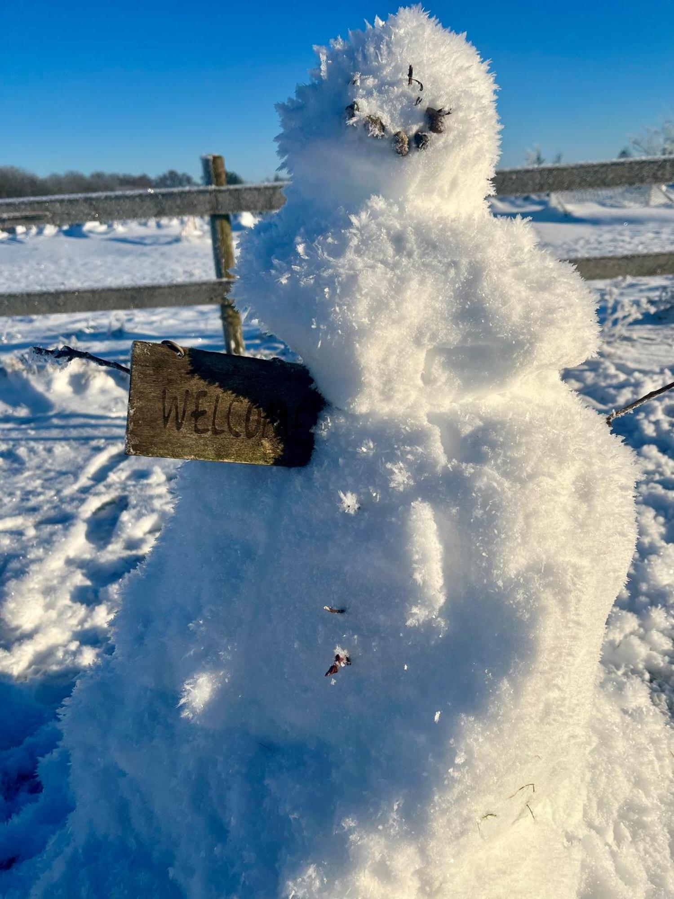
What does the snowman's head measure across? Report lengths in millimetres. A rough figure will do.
Answer:
273 mm
Measure the weathered wood plank near (220, 407) for me, longest side. Report lengths in millimetres. A rough figure will do.
Answer:
252 mm
How wide is the dark twig near (79, 355) where the fingers would close on it? Report lengths in millimetres. A rough figure will do.
Answer:
11 mm
